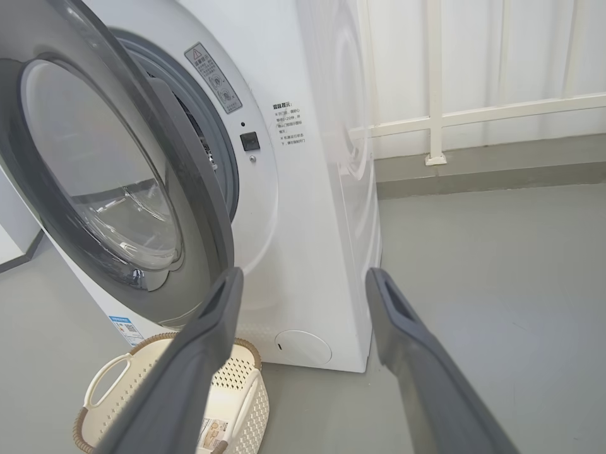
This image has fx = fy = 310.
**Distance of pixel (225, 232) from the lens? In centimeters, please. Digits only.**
27.7

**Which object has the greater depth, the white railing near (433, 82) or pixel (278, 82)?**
white railing near (433, 82)

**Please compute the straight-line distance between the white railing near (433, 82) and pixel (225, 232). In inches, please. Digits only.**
35.1

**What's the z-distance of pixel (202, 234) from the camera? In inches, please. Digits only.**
10.5

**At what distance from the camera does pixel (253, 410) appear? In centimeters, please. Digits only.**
41.7

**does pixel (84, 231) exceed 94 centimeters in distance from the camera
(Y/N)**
N.

